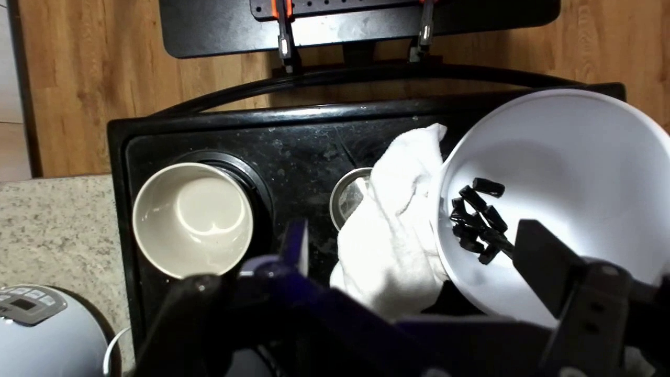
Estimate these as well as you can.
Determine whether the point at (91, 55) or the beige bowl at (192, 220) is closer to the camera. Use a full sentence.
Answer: The nearer to the camera, of the point at (91, 55) and the beige bowl at (192, 220), is the beige bowl at (192, 220).
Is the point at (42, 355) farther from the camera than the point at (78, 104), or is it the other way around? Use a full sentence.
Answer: Depth comparison of the point at (42, 355) and the point at (78, 104): the farther is the point at (78, 104).
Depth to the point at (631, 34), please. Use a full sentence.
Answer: The camera's distance to the point at (631, 34) comes out to 149.7 cm.
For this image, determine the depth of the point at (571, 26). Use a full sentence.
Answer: From the look of it, the point at (571, 26) is 150.2 cm from the camera.
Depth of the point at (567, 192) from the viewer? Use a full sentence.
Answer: Along the camera's viewing axis, the point at (567, 192) is 53.8 cm out.
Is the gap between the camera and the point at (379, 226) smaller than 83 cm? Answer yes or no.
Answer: yes
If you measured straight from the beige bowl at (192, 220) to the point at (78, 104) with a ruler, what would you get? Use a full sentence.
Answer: The distance from the beige bowl at (192, 220) to the point at (78, 104) is 130.7 cm.
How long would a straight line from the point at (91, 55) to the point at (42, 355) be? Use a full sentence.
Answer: Measured in 3D, the distance from the point at (91, 55) to the point at (42, 355) is 136.1 cm.
